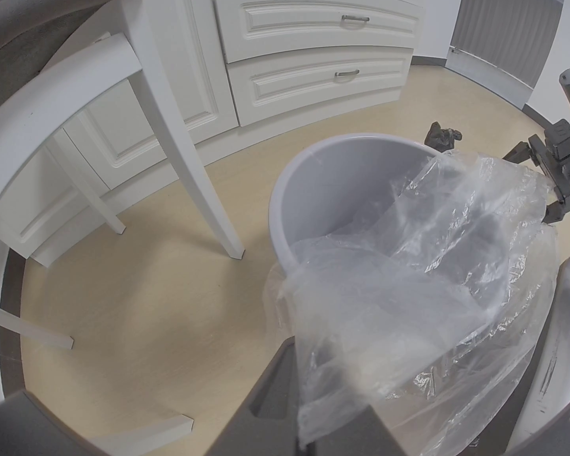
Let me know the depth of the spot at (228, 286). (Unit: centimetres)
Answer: 38.2 centimetres.
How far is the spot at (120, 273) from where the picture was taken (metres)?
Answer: 0.416 metres.
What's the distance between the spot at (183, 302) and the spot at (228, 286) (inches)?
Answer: 3.9 inches.
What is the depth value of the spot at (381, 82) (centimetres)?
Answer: 66.7 centimetres.
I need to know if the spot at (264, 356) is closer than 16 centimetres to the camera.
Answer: Nope.
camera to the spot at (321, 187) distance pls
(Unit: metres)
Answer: 0.233 metres.
